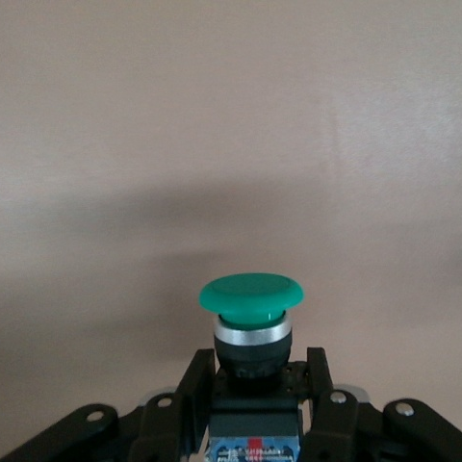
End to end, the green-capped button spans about 3.7 centimetres.
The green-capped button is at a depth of 13.1 centimetres.
